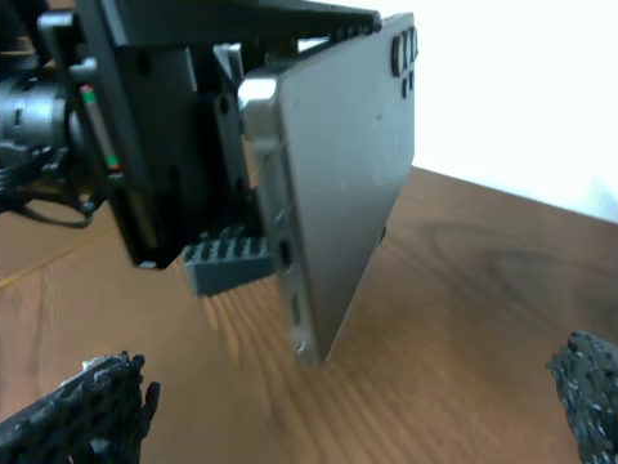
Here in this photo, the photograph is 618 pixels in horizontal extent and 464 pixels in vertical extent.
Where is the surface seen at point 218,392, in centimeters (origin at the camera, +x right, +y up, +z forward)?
(-8.2, -14.6, 38.7)

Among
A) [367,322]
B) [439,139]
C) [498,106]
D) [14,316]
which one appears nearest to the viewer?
[367,322]

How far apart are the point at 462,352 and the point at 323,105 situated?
28.9 centimetres

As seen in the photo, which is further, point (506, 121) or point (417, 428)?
point (506, 121)

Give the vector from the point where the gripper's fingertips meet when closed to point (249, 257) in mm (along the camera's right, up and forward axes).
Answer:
(-30, 24, 76)

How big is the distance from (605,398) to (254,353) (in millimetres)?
366

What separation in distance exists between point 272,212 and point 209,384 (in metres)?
0.352

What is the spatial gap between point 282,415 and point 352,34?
30.1 centimetres

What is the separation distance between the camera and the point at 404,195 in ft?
1.836

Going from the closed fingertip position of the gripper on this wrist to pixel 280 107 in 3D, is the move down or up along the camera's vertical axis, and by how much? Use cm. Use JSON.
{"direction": "up", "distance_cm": 5.8}

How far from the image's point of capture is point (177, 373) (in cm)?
42.7

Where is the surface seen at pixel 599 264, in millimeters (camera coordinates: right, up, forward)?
(255, -29, 348)

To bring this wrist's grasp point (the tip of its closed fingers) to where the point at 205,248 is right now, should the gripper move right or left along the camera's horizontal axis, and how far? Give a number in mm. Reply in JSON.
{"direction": "left", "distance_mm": 49}

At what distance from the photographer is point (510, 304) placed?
0.348 m

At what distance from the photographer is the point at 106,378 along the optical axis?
84 millimetres

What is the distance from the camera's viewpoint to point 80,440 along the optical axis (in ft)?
0.244

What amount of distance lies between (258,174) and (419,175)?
21.15 inches

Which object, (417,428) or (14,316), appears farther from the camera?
(14,316)

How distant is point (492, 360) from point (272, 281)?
266 mm

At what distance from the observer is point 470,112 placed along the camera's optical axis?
18.46 inches

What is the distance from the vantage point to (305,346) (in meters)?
0.107

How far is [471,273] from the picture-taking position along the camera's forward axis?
15.55 inches

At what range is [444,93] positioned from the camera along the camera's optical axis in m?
0.487

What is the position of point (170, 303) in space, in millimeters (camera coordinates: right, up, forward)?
(-172, -89, 535)

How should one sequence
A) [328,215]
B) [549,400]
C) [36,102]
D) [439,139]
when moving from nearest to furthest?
[328,215], [36,102], [549,400], [439,139]

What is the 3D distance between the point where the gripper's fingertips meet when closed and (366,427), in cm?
24.0
